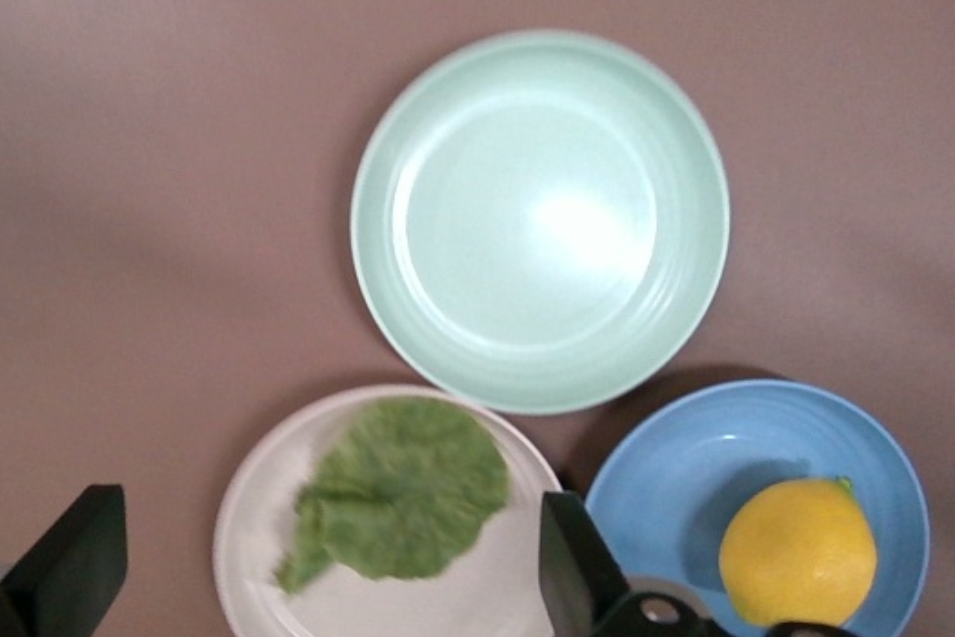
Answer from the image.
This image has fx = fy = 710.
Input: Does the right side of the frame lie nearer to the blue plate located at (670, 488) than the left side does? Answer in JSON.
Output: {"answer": "yes"}
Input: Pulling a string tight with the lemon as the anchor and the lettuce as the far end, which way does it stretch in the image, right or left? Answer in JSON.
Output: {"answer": "left"}
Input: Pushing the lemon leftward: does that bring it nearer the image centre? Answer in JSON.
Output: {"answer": "yes"}
